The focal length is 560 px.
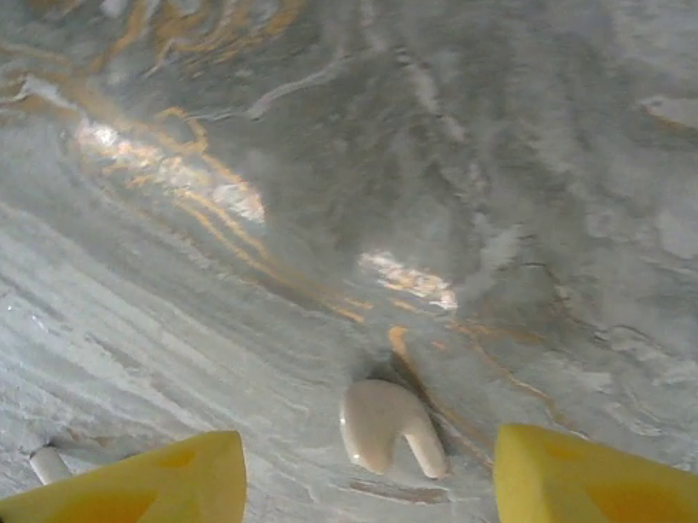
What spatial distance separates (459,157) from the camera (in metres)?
0.092

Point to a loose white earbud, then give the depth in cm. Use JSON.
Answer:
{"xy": [390, 425], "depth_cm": 11.5}

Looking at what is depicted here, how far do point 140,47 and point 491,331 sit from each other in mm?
81

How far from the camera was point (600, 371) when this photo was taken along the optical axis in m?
0.109

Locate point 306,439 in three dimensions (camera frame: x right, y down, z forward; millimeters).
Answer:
(-10, 42, 133)

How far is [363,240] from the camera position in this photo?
0.103 m

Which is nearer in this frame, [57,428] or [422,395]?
[422,395]

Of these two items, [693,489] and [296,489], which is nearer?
[693,489]

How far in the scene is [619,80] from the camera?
8.1cm

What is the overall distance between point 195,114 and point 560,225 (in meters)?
0.066

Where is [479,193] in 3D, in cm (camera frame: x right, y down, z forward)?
(2.2, -1.2, 9.4)

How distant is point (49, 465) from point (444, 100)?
0.136 m

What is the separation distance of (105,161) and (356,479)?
0.093m

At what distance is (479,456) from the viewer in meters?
0.127

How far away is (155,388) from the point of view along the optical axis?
133 millimetres

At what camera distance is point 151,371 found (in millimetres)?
130

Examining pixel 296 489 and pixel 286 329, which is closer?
pixel 286 329

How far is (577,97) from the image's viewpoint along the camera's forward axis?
0.084 metres
